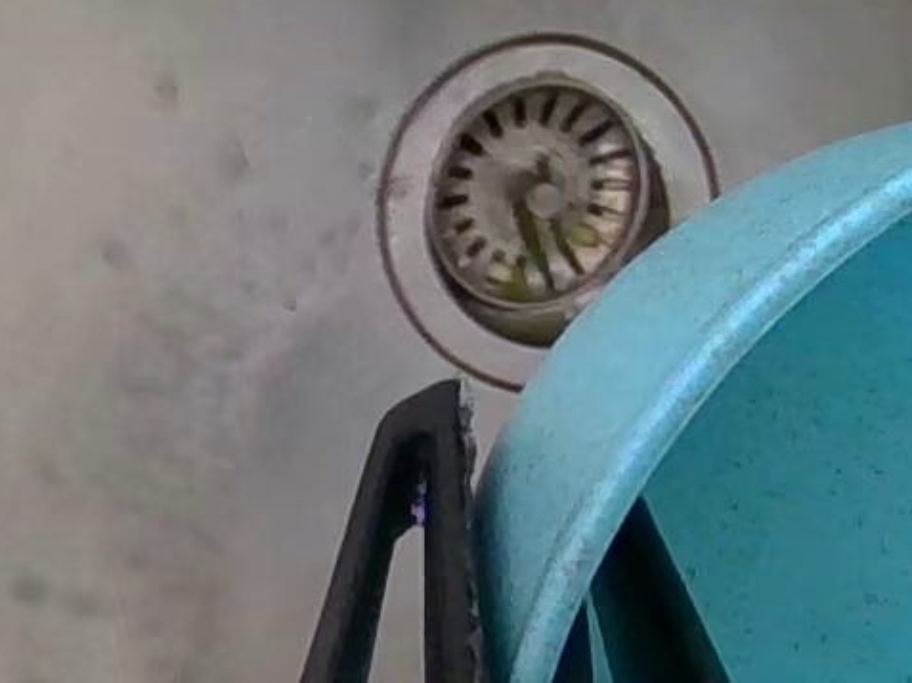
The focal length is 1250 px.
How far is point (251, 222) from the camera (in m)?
0.377
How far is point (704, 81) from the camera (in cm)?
38.6
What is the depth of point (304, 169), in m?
0.375
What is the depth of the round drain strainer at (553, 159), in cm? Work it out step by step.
Actual size: about 10.2 cm
Opposite edges: (404, 306), (643, 71)
Size in pixels = sqrt((643 - 404)^2 + (306 - 71)^2) = 335 px
Distance = focal length * actual size / size in pixels = 1250 * 10.2 / 335 = 38.1 cm
